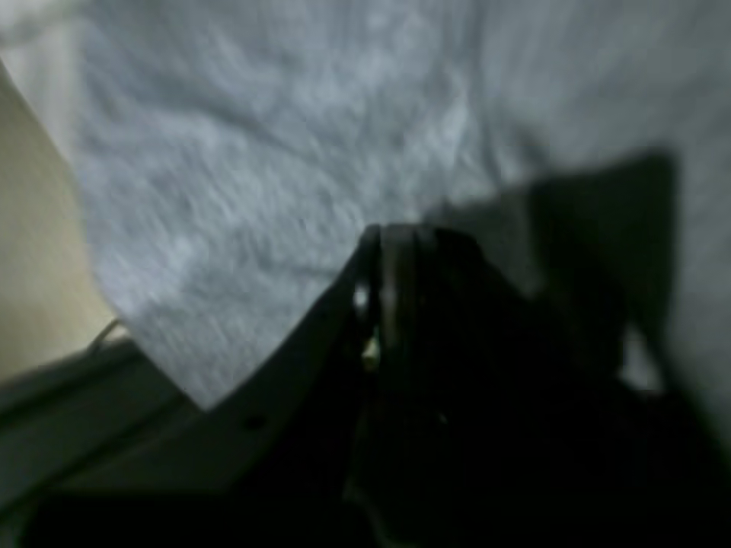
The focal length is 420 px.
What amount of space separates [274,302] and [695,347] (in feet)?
0.399

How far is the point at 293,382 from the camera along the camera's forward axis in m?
0.069

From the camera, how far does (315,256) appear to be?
5.34 inches

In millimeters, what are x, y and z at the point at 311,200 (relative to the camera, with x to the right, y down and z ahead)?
(-16, -23, 132)

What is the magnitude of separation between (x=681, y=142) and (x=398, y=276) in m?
0.068

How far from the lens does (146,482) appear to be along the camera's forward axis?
2.00 inches

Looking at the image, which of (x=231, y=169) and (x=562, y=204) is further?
(x=231, y=169)

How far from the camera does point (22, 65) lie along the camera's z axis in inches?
6.19

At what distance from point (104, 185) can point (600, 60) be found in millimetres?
160

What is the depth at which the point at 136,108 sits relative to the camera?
14.5 cm

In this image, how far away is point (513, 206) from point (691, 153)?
0.127 ft

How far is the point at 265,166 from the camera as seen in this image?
0.439 feet

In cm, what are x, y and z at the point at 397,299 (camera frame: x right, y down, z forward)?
(0.7, 0.6, 9.5)

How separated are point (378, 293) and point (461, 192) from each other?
0.123 feet

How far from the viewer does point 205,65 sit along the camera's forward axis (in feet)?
0.433

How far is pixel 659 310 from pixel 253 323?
12.3 centimetres

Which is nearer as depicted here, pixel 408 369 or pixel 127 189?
pixel 408 369

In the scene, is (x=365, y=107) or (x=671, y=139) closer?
(x=671, y=139)

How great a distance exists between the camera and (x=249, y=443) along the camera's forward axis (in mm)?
56

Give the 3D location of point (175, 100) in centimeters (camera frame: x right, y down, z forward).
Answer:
(-6.0, -5.5, 13.9)

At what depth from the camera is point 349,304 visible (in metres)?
0.089
